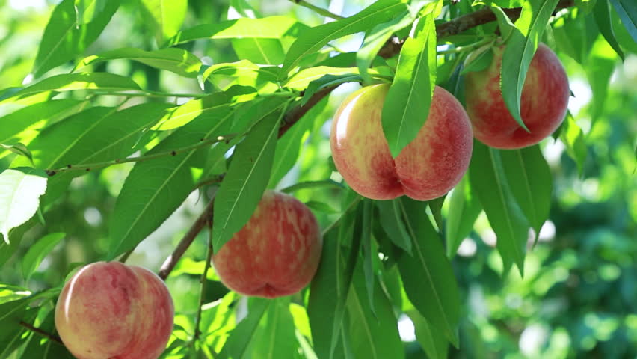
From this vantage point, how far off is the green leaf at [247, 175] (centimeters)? Approximately 74 centimeters.
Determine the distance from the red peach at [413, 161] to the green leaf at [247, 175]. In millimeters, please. The distance is about 117 millimeters.
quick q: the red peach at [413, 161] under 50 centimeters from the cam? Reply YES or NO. NO
